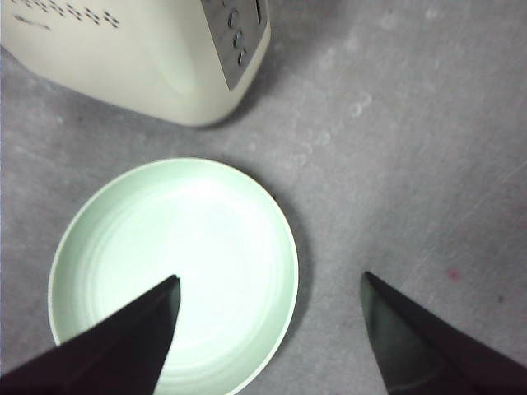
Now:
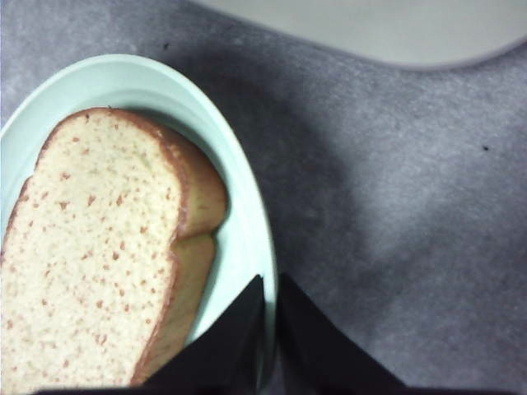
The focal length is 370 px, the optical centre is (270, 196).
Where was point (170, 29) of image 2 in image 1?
[88, 110]
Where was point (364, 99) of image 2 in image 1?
[184, 140]
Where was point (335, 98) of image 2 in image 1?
[172, 139]
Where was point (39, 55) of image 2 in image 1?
out of view
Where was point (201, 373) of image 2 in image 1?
on the gripper
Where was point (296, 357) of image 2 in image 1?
on the gripper
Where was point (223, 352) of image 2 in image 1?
on the gripper
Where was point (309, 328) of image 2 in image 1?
on the gripper
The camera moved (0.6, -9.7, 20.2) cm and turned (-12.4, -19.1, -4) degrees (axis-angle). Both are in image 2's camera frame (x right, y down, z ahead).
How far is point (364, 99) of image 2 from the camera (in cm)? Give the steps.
In image 1: (184, 140)
Lens distortion: small
With the camera's turn undone = (184, 140) rotated by (12.4, 19.1, 4) degrees = (315, 53)
Parallax in x = 315 - 364 = -49 px
Pixels from centre = 315 - 270 = 45 px
Depth = (focal length * move right - pixels from centre * move ahead) / parallax = (370 * 0.6 - 45 * 20.2) / (-49) = (222 - 909) / (-49) = -687 / (-49) = 14.0 cm
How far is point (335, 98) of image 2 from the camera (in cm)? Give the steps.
In image 1: (172, 139)
Lens distortion: small
With the camera's turn undone = (172, 139) rotated by (12.4, 19.1, 4) degrees = (303, 53)
Parallax in y = 53 - 98 = -45 px
Pixels from centre = 53 - 196 = -143 px
Depth = (focal length * move down - pixels from centre * move ahead) / parallax = (370 * (-9.7) - (-143) * 20.2) / (-45) = (-3589 - (-2888.6)) / (-45) = -700.4 / (-45) = 15.6 cm
